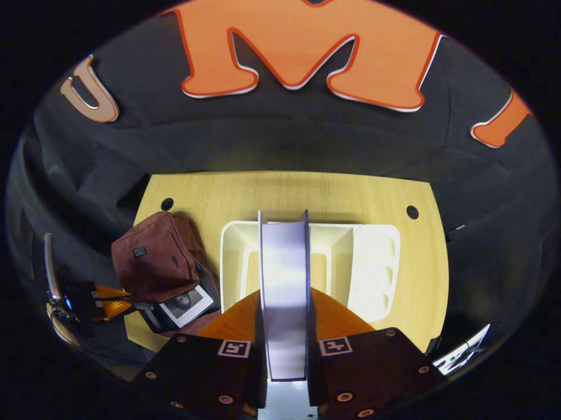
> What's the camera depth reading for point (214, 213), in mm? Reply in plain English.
Roughly 547 mm from the viewpoint.
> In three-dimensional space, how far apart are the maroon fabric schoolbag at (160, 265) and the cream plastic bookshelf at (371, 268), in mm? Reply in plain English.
My estimate is 481 mm.
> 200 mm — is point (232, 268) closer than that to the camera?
No
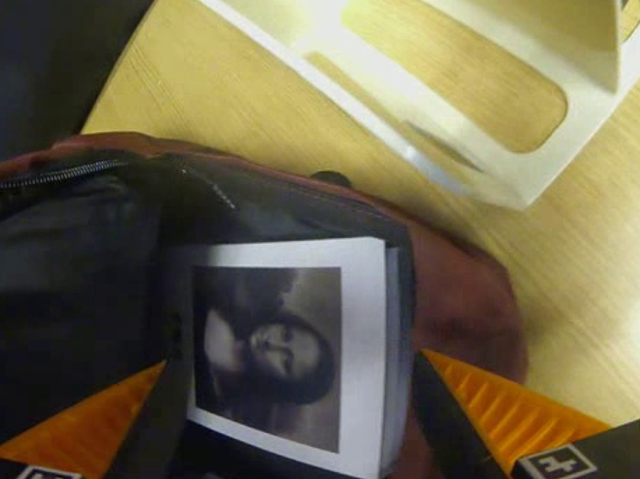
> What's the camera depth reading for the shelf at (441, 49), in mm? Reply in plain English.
Roughly 257 mm from the viewpoint.
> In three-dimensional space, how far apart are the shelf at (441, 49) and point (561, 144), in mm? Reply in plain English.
My estimate is 103 mm.
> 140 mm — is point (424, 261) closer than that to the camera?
No
